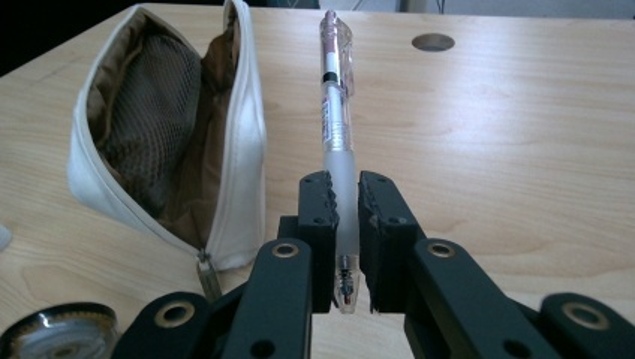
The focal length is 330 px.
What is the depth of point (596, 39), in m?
0.36
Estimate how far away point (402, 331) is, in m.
0.18
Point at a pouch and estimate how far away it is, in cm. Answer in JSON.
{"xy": [166, 168], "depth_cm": 18.9}
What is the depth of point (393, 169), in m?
0.26
